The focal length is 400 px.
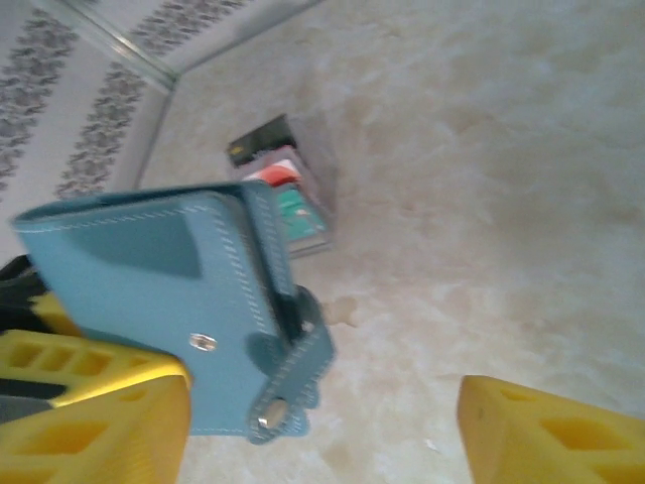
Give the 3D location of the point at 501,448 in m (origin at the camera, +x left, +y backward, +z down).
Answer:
(-0.034, -0.074, 0.038)

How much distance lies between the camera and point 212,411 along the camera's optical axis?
0.501ft

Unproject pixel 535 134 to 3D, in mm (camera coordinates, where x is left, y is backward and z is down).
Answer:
(-160, -296, -84)

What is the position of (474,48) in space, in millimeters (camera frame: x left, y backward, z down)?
(-138, -359, -180)

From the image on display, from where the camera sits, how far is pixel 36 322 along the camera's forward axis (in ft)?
0.506

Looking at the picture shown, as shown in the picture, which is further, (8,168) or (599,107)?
(8,168)

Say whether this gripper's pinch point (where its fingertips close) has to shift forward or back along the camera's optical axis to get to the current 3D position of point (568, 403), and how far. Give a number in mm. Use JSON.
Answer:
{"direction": "back", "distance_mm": 18}

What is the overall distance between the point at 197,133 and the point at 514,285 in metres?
0.555

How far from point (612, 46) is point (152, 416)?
0.364 m

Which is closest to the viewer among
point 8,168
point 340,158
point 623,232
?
point 623,232

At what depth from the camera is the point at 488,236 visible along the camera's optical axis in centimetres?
29.2

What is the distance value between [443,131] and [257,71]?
364 millimetres

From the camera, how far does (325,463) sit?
12.18 inches

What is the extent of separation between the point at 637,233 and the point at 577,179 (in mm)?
51

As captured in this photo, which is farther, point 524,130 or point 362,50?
point 362,50

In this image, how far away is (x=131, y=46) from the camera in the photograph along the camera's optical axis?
2.480ft

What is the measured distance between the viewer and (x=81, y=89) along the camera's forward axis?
71.6 centimetres

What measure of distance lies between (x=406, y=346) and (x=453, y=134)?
184mm

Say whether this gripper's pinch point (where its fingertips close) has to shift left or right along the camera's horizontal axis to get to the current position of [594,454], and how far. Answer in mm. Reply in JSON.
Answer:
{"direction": "right", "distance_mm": 40}

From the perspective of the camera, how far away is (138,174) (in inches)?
30.30

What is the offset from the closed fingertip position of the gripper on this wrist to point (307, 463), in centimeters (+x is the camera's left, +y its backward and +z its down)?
(1.3, -22.5, 14.0)

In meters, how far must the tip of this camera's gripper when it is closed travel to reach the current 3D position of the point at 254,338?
0.042

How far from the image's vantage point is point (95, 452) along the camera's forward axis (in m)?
0.060

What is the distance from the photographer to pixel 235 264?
4.41 inches

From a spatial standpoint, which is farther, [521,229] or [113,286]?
[521,229]

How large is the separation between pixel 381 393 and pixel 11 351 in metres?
0.238

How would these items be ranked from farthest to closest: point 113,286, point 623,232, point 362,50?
point 362,50 → point 623,232 → point 113,286
